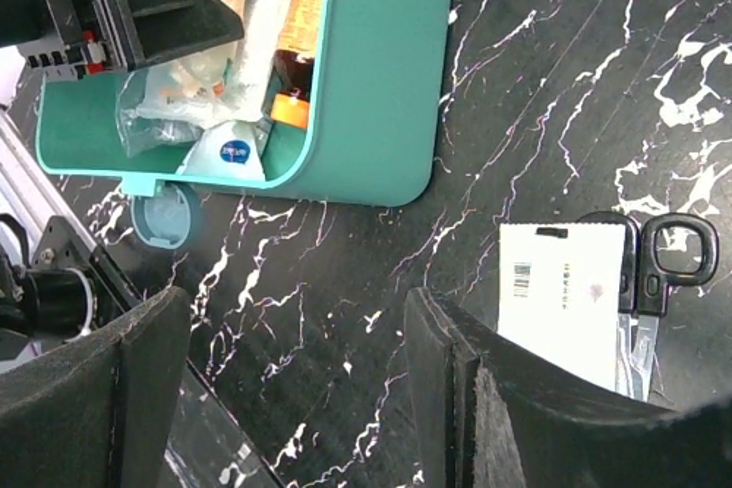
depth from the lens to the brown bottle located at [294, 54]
13.4 inches.
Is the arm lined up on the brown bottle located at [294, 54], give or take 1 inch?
No.
